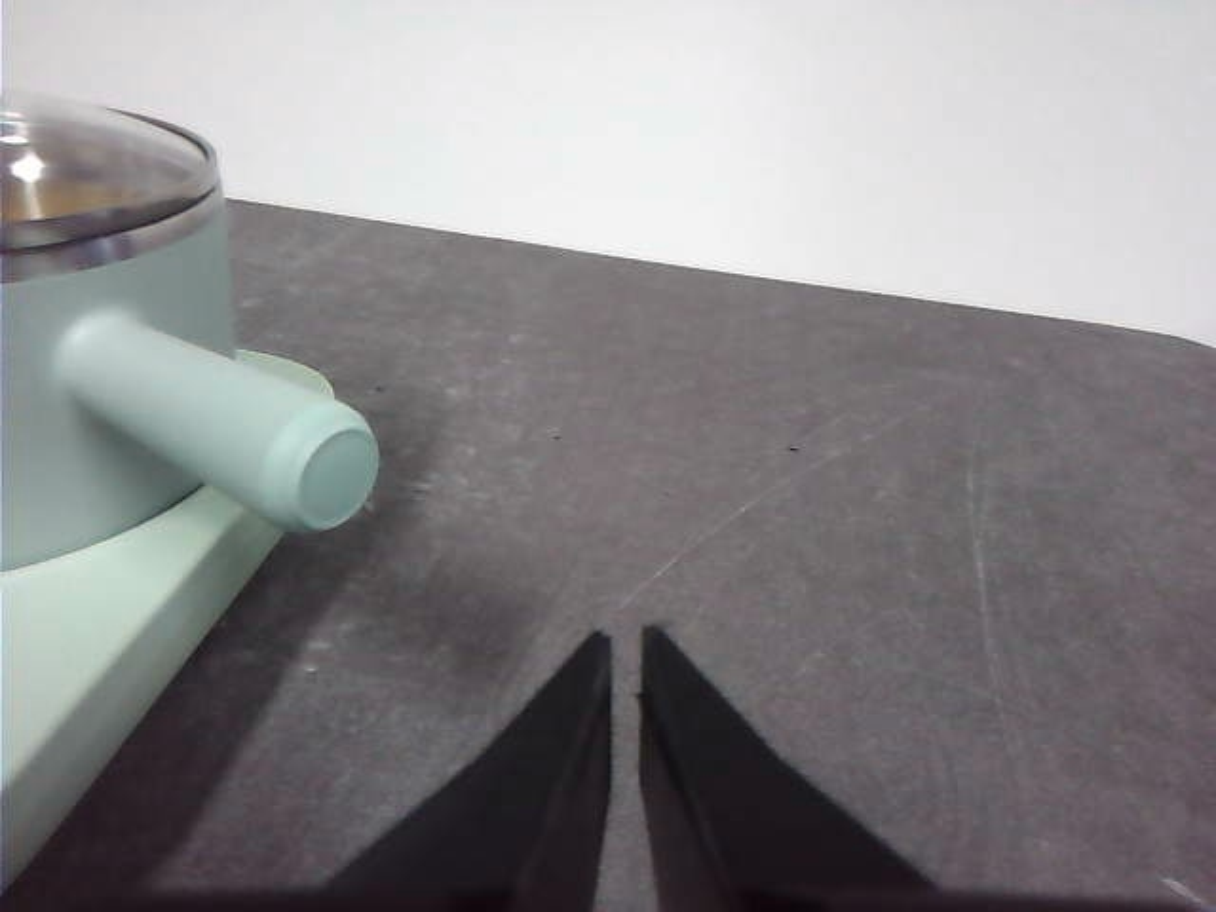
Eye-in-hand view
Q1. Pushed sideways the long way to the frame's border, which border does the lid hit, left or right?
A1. right

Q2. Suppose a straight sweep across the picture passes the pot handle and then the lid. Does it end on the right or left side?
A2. left

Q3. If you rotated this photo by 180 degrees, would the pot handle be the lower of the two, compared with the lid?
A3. no

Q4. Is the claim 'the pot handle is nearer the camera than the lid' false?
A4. no

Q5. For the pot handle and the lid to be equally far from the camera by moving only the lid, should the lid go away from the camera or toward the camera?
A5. toward the camera

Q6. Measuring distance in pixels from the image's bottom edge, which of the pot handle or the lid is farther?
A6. the lid

